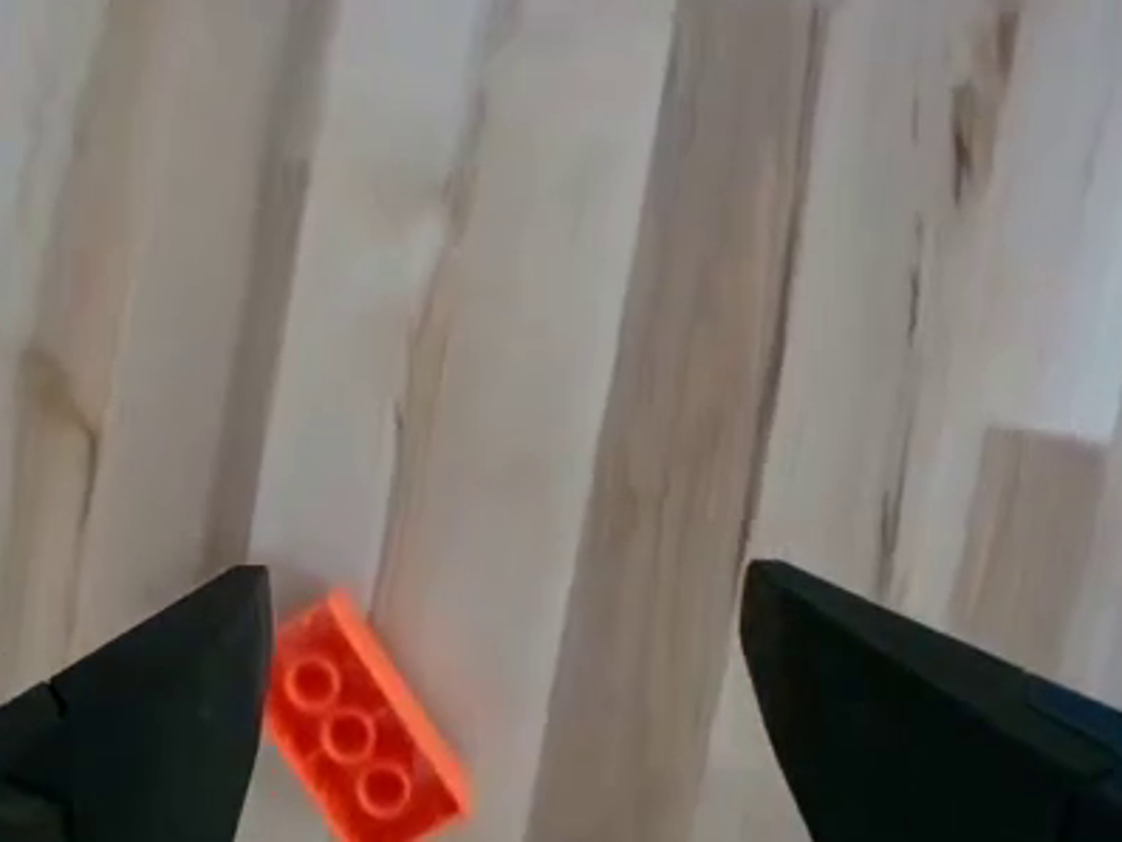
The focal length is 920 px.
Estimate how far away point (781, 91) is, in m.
0.241
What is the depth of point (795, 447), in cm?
24.7
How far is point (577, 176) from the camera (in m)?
0.245
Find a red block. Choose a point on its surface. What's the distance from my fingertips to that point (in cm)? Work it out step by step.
Where the fingertips would meet: at (516, 599), depth ≈ 10.9 cm
Red block: at (351, 733), depth ≈ 23.0 cm
Forward = object depth - fingertip depth = 23.0 - 10.9 = 12.1 cm
Right of the fingertips ≈ -3.0 cm
Down from the fingertips ≈ 5.4 cm
Straight-line distance = √(forward² + right² + down²) = √(12.1² + (-3.0)² + 5.4²) = 13.6 cm
